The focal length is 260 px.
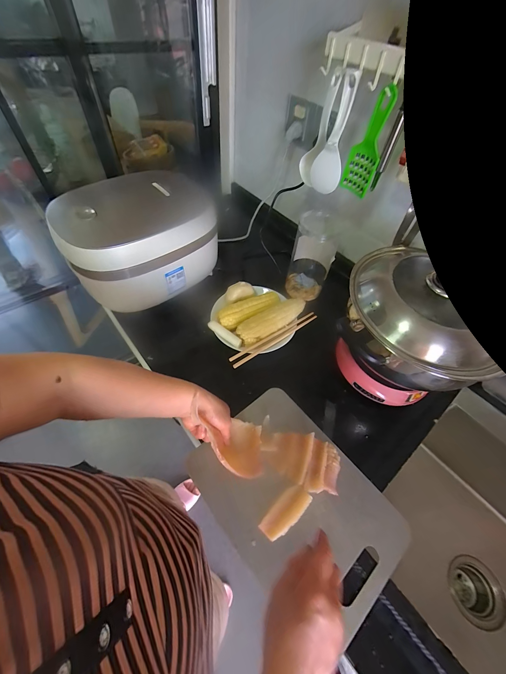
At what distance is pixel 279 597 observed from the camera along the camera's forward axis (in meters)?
0.258

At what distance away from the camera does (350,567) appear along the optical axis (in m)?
0.390

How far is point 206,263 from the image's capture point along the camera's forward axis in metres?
0.641

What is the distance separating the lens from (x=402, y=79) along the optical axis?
401 millimetres

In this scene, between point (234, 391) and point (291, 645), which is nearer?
point (291, 645)

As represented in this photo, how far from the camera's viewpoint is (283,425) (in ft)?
1.719

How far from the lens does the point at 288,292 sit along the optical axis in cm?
71.0

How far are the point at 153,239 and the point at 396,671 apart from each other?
0.731 m

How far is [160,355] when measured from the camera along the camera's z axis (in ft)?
2.067

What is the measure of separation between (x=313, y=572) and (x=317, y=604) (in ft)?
0.076

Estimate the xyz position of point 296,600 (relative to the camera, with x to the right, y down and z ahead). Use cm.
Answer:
(4.1, 25.0, 25.1)

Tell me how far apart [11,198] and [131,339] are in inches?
34.94

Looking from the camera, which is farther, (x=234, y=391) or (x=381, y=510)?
(x=234, y=391)

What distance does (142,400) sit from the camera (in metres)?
0.340

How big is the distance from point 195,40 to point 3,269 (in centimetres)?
102.5

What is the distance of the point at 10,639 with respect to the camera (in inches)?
5.30

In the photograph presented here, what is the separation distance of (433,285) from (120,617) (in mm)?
520

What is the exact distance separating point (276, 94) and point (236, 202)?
327 mm

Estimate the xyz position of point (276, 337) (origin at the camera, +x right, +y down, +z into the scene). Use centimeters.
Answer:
(5.2, 0.2, 57.6)

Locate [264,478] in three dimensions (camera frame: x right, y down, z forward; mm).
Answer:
(20, 244, 455)

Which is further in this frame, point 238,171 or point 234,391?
point 238,171

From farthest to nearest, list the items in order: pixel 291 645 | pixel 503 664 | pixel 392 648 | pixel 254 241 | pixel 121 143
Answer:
pixel 121 143
pixel 254 241
pixel 503 664
pixel 392 648
pixel 291 645

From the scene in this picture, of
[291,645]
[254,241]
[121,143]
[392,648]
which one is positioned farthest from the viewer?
[121,143]
